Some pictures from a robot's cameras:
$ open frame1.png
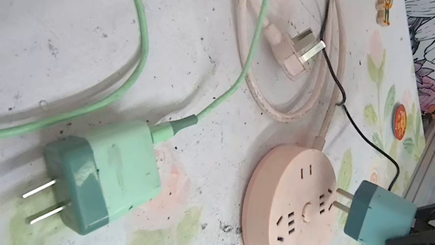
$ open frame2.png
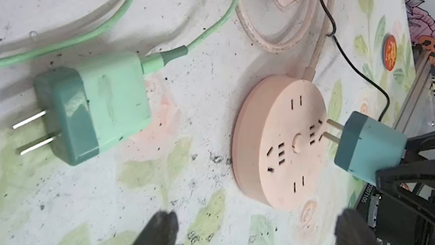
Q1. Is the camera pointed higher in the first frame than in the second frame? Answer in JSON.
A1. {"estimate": "yes"}

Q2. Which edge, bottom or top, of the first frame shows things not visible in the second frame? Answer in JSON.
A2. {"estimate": "top"}

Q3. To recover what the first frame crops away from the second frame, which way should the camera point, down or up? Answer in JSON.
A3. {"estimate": "down"}

